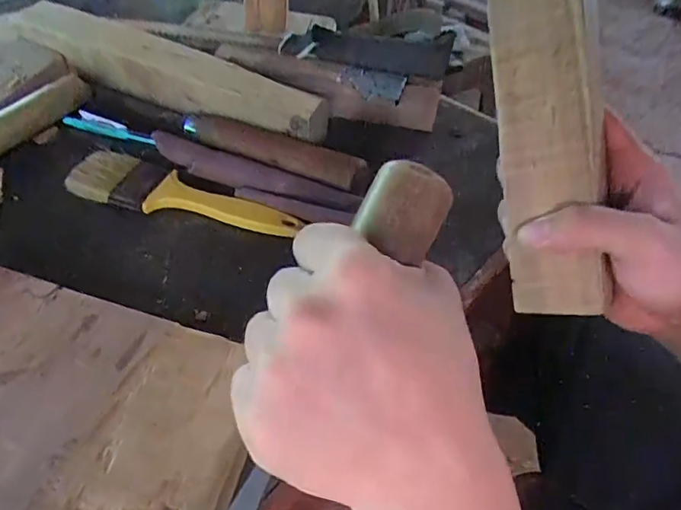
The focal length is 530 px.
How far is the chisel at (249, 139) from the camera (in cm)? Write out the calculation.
Opposite edges: (95, 92), (369, 180)
Physical size parallel to the image plane: about 21.7 cm
Apparent size = sqrt((369 - 95)^2 + (180 - 92)^2) = 288 px
Distance from the camera = focal length * physical size / apparent size = 530 * 21.7 / 288 = 39.9 cm
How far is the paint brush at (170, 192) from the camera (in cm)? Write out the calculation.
Opposite edges: (72, 168), (303, 224)
Physical size parallel to the image plane: about 17.0 cm
Apparent size = sqrt((303 - 72)^2 + (224 - 168)^2) = 238 px
Distance from the camera = focal length * physical size / apparent size = 530 * 17.0 / 238 = 37.9 cm
